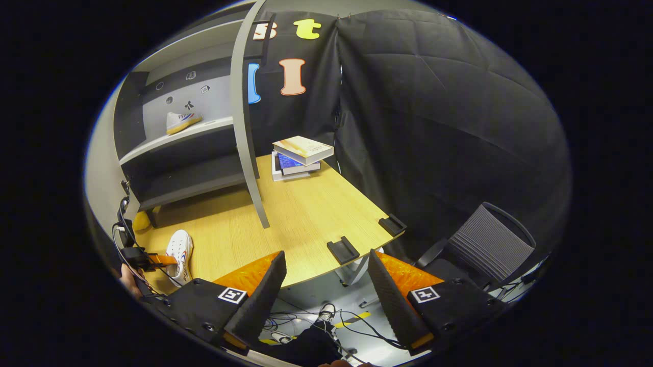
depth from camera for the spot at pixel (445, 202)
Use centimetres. 59.0 cm
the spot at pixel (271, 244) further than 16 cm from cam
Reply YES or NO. YES
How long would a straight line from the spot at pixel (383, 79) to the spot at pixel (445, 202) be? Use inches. 28.8 in
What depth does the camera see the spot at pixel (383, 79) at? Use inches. 23.6 in
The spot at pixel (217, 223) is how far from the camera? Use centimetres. 43.3 cm
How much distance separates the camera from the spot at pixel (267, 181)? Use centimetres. 65.4 cm
